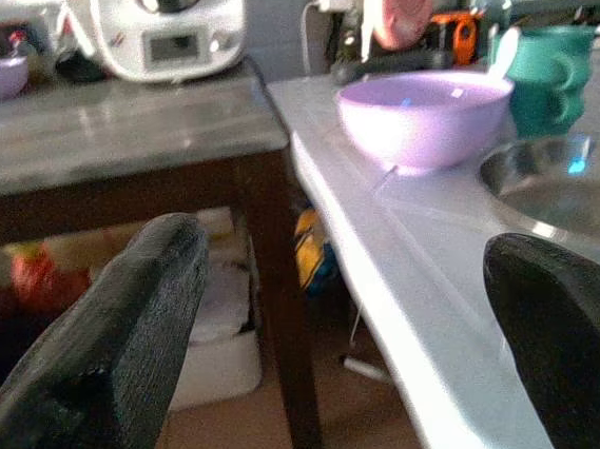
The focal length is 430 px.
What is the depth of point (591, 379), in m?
0.065
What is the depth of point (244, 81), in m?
0.784
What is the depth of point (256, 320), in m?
1.013
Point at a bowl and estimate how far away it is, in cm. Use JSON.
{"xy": [426, 117], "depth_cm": 30.5}
